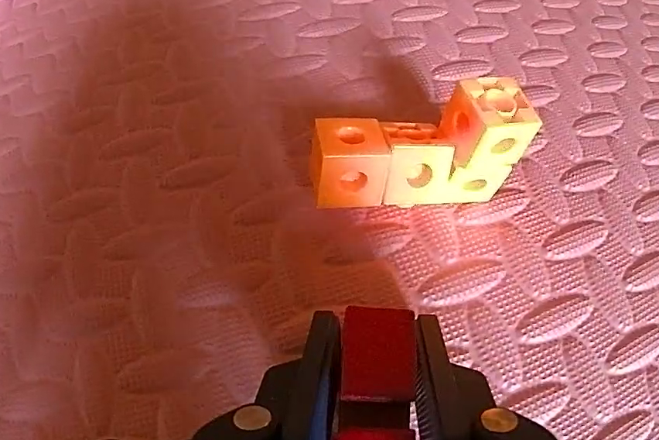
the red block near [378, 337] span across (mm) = 16
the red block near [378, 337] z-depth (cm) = 10
